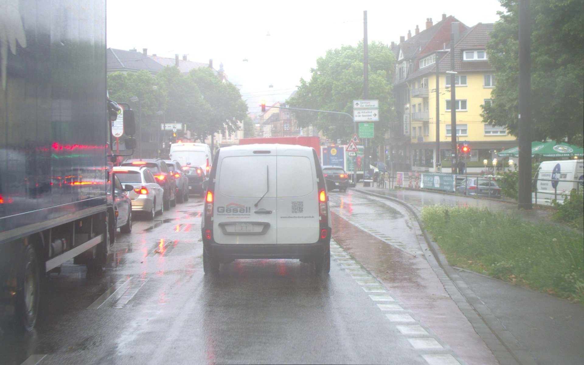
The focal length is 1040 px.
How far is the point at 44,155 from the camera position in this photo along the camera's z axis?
6714 millimetres

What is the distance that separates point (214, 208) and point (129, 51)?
688 cm

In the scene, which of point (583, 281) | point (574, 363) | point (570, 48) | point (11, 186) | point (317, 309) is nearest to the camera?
point (11, 186)

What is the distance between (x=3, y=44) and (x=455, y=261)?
1032 cm

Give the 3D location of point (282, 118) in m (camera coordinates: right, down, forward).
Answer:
(-0.10, -0.78, 13.51)

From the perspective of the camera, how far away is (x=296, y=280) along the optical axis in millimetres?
13462

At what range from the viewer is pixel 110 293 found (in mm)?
6827

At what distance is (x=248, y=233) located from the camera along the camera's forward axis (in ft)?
44.0

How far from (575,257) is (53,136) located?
27.8 feet

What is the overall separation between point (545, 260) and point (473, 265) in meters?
2.03

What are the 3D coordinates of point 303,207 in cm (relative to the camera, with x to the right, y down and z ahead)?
(18, 36, 1348)

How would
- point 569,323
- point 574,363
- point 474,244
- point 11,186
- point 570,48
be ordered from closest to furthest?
point 11,186 < point 574,363 < point 569,323 < point 474,244 < point 570,48

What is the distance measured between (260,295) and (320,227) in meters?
1.16

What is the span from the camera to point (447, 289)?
12.8m

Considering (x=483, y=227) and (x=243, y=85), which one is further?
(x=483, y=227)

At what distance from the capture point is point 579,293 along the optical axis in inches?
448

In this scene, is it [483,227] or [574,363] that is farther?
[483,227]

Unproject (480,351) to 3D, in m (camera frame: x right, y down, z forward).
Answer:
(1.55, 1.40, 8.50)

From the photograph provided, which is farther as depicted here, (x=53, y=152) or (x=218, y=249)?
(x=218, y=249)

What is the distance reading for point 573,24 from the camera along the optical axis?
4797 cm

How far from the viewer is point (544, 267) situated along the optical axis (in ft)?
42.8

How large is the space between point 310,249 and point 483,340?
4.67 meters

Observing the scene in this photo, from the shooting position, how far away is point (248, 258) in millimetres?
13460
